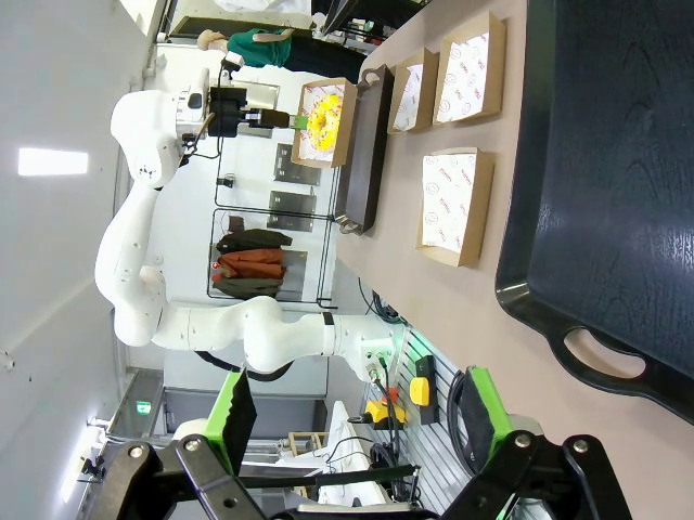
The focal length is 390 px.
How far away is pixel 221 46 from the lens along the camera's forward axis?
2554 mm

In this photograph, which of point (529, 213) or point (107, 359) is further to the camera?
point (107, 359)

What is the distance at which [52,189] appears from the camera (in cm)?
223.6

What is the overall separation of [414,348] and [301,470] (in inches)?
17.39

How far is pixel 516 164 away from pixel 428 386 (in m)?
0.57

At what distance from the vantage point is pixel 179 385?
462.7 centimetres

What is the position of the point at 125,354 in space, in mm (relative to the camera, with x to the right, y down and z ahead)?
(-2830, 1075, 4358)

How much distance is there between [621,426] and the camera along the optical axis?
237 mm

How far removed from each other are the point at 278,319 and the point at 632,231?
2.804 feet

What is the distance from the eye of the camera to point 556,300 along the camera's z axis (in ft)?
1.06

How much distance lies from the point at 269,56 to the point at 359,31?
72.4 cm

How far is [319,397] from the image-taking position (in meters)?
4.86

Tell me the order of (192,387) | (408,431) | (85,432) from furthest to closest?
1. (192,387)
2. (85,432)
3. (408,431)

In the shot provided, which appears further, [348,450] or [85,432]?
[85,432]

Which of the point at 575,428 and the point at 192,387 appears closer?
the point at 575,428

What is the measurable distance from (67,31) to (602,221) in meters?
3.11

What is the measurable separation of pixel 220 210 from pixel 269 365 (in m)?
3.65

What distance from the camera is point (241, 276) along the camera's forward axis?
4.35 metres

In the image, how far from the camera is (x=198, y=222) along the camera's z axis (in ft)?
13.88

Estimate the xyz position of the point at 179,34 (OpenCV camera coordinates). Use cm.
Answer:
(-210.2, -294.3, 395.5)

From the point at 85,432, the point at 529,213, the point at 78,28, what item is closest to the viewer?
the point at 529,213

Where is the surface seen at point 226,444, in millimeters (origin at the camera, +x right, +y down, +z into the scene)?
(-35, 49, 100)

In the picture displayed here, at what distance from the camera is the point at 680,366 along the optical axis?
193mm
